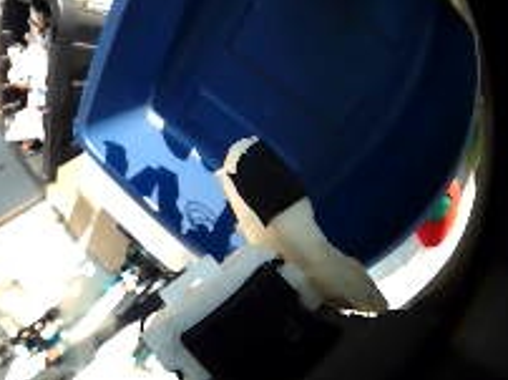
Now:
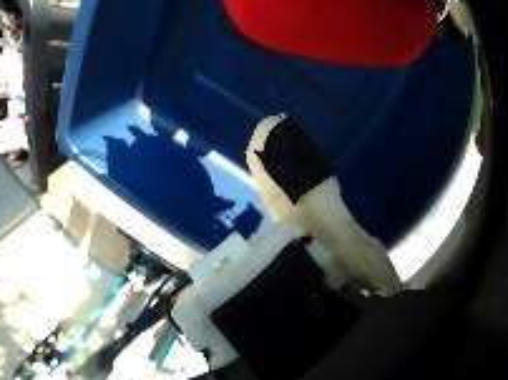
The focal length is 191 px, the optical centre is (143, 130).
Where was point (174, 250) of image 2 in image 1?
[172, 251]
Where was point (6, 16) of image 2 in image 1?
[35, 13]
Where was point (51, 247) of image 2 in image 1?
[50, 239]
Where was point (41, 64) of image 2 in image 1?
[63, 62]
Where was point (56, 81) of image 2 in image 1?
[77, 79]
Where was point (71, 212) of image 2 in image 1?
[75, 207]
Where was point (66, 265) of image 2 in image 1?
[62, 258]
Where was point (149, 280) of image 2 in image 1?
[141, 280]
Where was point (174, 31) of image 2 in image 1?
[187, 48]
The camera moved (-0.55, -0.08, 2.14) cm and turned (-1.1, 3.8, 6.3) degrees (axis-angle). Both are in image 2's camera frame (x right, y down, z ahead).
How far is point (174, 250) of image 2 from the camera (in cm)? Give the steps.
Same point in image 1: (172, 251)
Lens distortion: too large to triangulate
Depth by eye ~ 28.2 cm
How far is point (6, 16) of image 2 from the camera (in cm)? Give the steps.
Same point in image 1: (35, 13)
Lens distortion: too large to triangulate
Depth by eye ~ 31.4 cm
